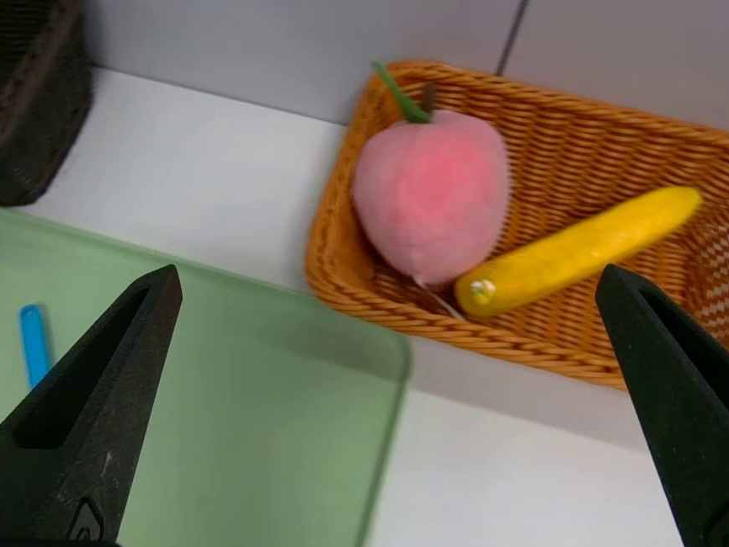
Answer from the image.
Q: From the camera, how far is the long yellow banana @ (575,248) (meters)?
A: 0.369 m from the camera.
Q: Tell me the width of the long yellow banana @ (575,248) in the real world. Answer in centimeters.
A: Around 3.8 cm, I'd say.
